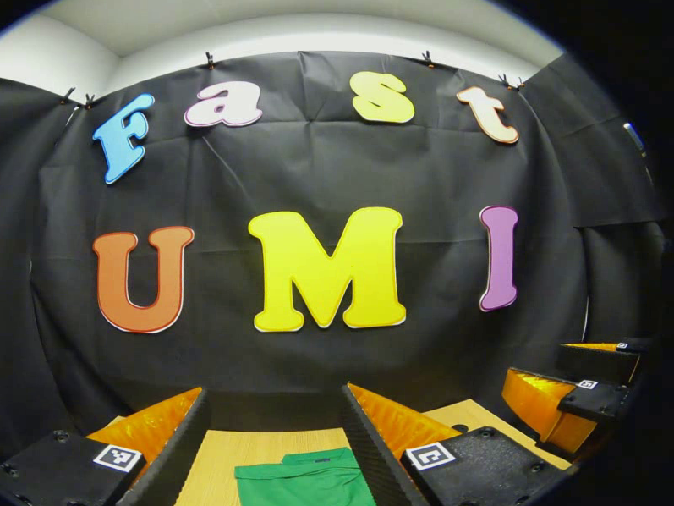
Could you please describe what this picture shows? A wide-angle view shows colorful letters spelling "Fast UMI" on a black fabric backdrop, with orange and black gripper fingers above a wooden surface on which a green item lies.
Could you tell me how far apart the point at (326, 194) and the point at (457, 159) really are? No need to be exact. 9 in
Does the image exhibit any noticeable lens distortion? Yes, strong fisheye distortion.
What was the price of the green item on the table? The photo cannot show its price.
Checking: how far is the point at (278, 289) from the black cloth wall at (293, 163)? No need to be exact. 8 in
